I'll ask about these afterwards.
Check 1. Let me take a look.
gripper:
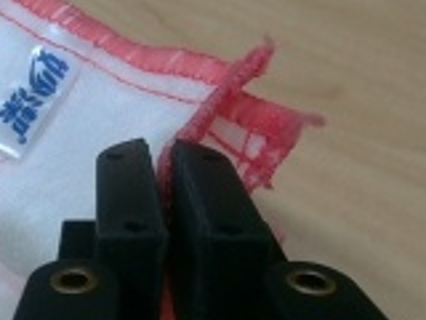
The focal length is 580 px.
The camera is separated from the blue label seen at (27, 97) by 4.5 inches.
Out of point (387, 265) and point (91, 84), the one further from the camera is point (387, 265).
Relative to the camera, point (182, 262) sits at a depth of 3.3 inches.
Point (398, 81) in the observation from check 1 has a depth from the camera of 9.6 inches.
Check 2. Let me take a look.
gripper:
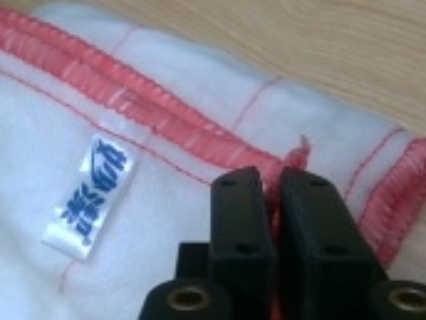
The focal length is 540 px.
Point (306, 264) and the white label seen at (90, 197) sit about 2.7 inches from each other.
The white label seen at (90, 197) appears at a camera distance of 5.0 inches.
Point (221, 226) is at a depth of 3.2 inches.
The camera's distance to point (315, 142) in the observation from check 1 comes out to 8.8 inches.
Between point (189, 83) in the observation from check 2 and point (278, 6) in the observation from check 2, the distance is 2.4 inches.
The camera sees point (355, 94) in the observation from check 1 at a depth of 9.4 inches.
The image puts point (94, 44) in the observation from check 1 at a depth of 4.5 inches.
